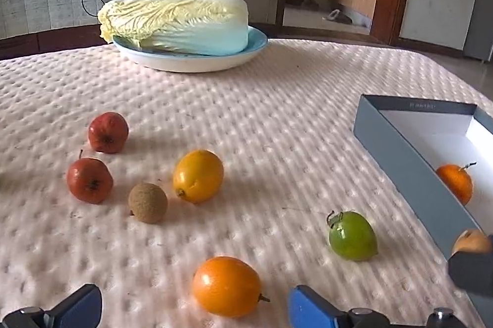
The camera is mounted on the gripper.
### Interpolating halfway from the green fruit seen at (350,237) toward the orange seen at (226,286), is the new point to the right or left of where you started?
Left.

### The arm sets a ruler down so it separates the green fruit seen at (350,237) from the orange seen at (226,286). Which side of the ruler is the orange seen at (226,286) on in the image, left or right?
Left.

